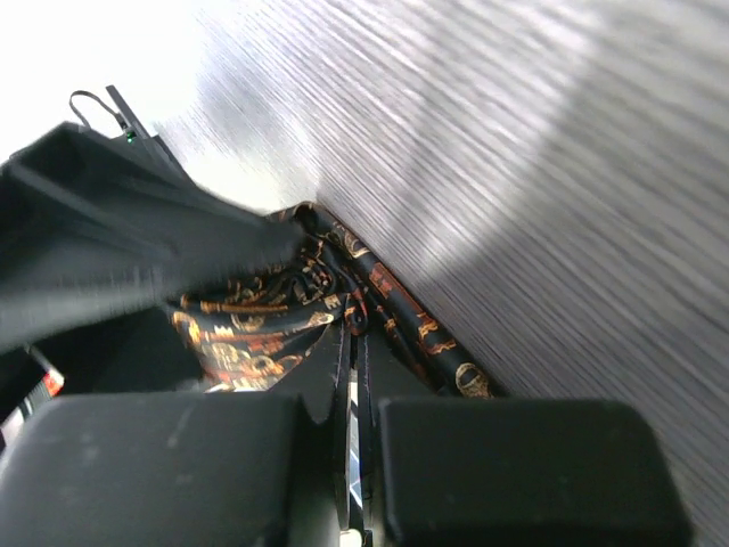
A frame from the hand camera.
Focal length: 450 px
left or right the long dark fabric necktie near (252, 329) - Left
